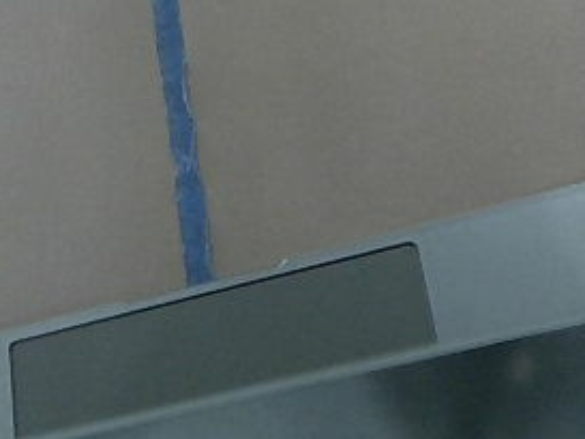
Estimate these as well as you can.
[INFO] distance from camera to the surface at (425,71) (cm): 31
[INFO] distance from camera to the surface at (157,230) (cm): 33
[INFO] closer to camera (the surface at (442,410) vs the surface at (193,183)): surface at (442,410)
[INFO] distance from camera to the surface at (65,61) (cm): 36
